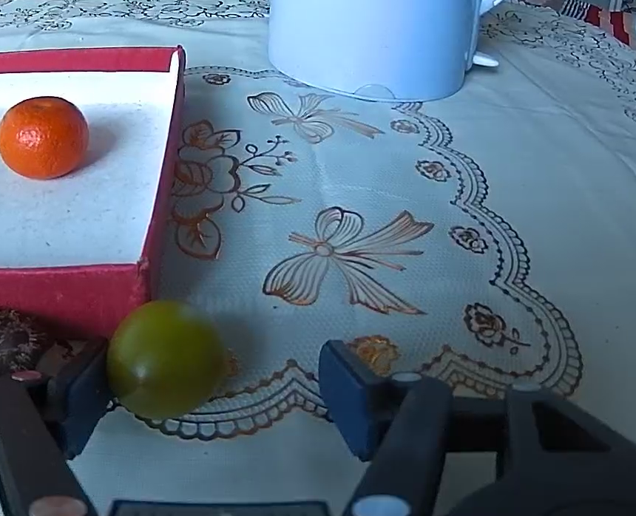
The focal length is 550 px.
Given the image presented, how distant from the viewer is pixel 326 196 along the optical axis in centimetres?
24.5

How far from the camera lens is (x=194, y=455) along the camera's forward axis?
14.3 cm

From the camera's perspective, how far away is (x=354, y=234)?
0.740 ft

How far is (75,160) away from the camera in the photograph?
0.23 metres

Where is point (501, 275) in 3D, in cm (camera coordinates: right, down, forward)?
(7.6, 0.8, 21.8)

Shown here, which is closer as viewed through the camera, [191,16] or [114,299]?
[114,299]

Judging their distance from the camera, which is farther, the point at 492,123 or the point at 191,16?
the point at 191,16

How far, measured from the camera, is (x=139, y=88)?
29.0 centimetres

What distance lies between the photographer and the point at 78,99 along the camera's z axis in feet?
0.94

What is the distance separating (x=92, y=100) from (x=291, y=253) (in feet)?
0.54

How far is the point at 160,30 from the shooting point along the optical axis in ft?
1.35

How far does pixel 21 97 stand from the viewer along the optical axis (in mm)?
280

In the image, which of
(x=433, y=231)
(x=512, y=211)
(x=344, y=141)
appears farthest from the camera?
(x=344, y=141)

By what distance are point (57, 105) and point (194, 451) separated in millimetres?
167

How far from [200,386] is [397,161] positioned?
0.597ft

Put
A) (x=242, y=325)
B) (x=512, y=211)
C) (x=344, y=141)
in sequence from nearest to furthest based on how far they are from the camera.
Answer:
(x=242, y=325)
(x=512, y=211)
(x=344, y=141)

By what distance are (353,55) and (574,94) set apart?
20.1 cm

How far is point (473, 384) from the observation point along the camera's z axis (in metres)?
0.17

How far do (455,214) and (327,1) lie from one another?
16.9 centimetres

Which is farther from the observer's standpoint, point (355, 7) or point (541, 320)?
point (355, 7)

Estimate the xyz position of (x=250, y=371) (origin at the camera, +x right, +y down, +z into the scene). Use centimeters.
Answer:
(-2.0, 3.5, 16.8)

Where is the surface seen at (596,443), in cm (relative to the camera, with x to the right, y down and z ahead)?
(4.3, 2.8, 7.3)

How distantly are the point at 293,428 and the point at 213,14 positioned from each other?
1.393 feet
